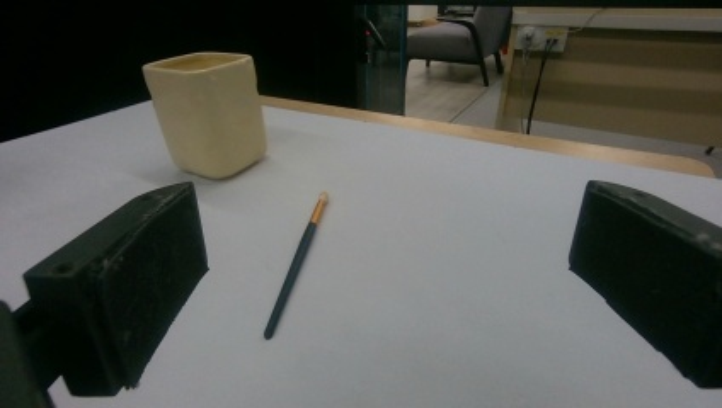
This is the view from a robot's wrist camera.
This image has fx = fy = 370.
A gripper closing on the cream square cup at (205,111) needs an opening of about 100 mm.
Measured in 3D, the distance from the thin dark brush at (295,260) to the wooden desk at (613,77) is 1501 mm.
